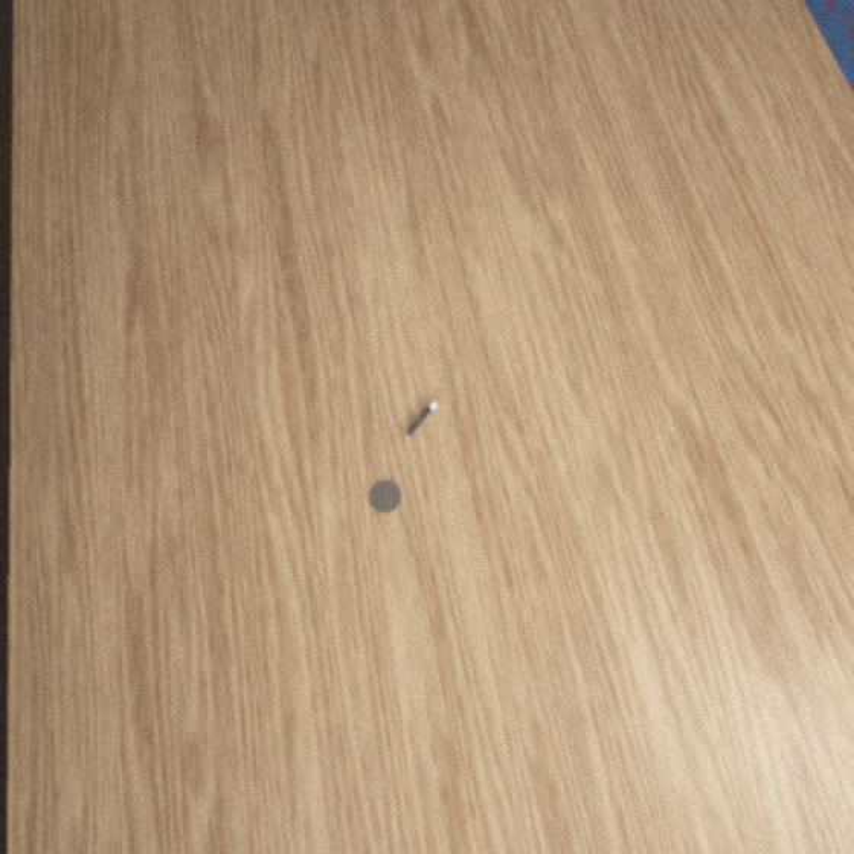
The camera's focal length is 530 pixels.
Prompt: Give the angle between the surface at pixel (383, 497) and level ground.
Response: 0 deg

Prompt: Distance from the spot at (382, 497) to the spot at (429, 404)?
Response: 82 millimetres

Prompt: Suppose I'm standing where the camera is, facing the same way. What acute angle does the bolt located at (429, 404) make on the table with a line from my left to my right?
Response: 53 deg

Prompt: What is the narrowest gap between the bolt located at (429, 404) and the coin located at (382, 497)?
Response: 37 millimetres

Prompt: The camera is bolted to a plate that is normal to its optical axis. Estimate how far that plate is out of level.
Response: 16 deg

